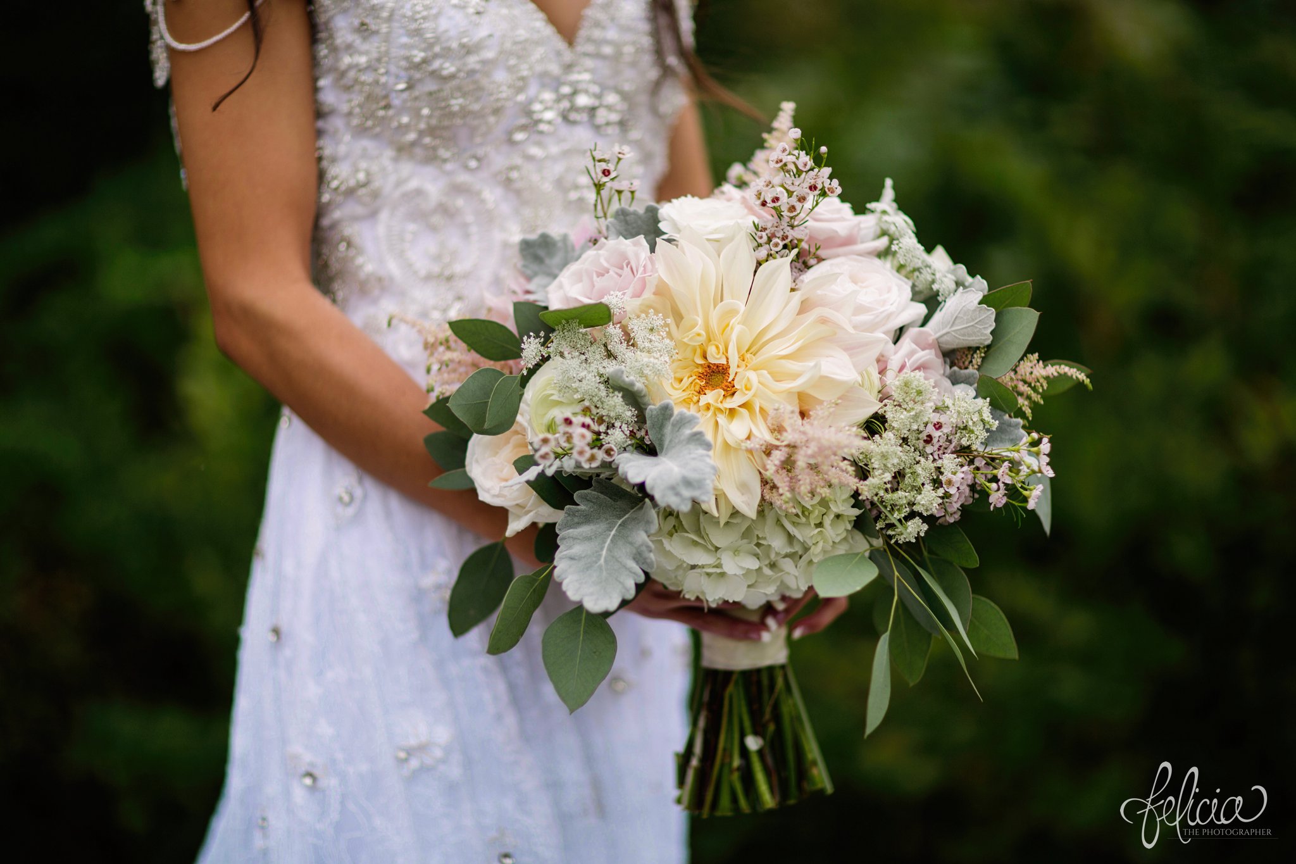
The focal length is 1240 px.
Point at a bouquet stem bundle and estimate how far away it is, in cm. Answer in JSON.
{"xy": [749, 744], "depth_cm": 95.3}
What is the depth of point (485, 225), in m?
0.98
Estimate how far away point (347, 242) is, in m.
0.96
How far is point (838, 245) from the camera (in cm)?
83.1
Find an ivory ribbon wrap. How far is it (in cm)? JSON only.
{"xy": [745, 647], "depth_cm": 95.4}
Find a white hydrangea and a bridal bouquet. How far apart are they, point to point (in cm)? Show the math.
White hydrangea: at (754, 548), depth ≈ 78.4 cm
Bridal bouquet: at (743, 440), depth ≈ 74.1 cm
Offset across the image ≈ 6.9 cm
Depth offset = 78.4 - 74.1 = 4.3 cm
Total distance = √(offset across the image² + depth offset²) = √(6.9² + 4.3²) = 8.1 cm
